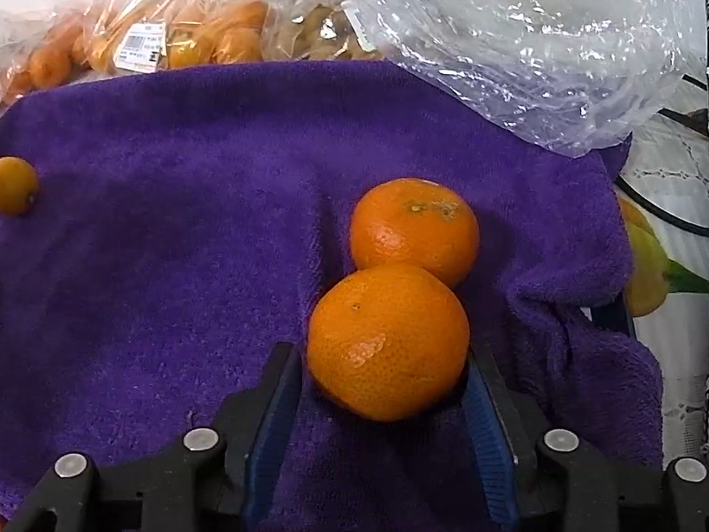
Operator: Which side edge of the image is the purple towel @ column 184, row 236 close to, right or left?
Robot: left
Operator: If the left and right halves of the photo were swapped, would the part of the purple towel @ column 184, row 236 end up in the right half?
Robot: yes
